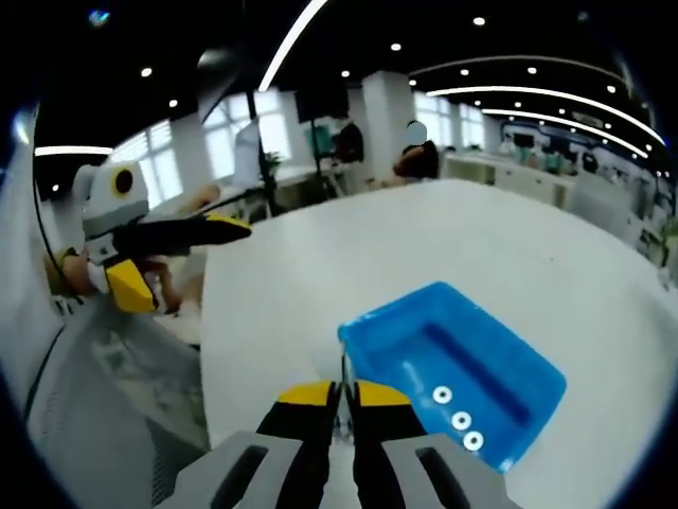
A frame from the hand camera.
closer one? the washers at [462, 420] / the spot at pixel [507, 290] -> the washers at [462, 420]
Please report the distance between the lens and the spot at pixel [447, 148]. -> ~4273 mm
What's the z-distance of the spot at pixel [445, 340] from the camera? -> ~208 mm
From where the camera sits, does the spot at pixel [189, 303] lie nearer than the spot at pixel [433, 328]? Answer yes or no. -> no
